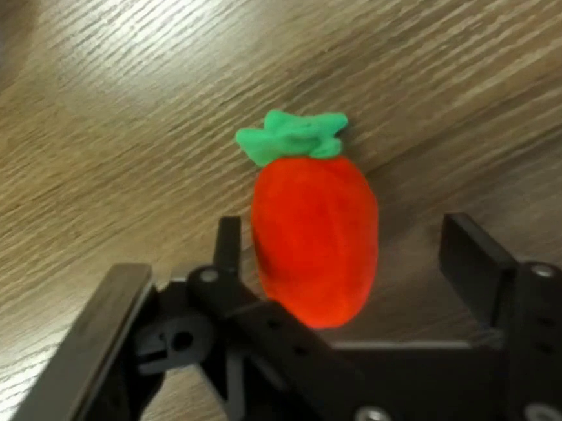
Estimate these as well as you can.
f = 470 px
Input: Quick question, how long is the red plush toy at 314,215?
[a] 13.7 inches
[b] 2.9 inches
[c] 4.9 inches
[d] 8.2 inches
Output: b
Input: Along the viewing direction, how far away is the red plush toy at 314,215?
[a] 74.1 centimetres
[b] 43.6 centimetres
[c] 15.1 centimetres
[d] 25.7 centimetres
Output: c
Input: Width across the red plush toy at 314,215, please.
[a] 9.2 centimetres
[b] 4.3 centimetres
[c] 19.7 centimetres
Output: b
